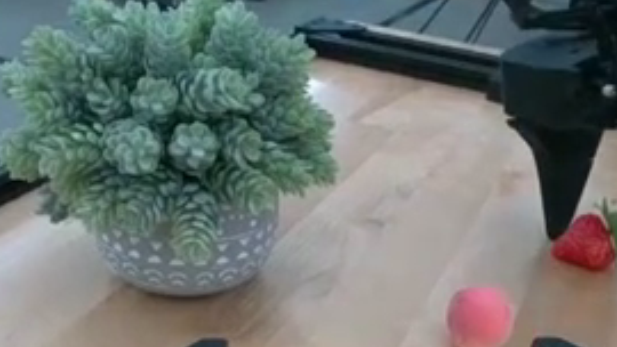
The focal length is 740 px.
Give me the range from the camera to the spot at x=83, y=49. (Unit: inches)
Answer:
12.5 in
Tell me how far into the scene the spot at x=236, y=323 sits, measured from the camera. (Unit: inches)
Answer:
13.9 in
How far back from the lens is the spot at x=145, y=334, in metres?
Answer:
0.339 m
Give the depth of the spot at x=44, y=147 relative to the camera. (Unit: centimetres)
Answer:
30.8 cm
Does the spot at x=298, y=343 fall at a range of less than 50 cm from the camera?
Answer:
yes
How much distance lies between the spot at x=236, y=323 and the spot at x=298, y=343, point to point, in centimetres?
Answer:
3.3 cm
